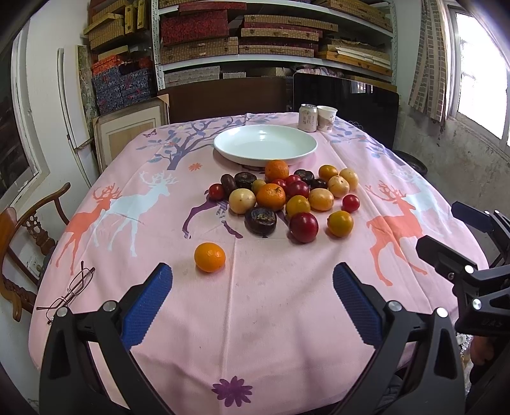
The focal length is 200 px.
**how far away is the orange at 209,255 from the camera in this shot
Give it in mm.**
~215 millimeters

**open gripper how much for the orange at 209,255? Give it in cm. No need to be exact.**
~4 centimeters

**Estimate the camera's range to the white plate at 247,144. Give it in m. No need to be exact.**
~0.50 meters

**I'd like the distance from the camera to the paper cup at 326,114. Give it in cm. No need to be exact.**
~56 centimeters

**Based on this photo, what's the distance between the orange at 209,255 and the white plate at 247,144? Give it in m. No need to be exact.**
~0.37 meters

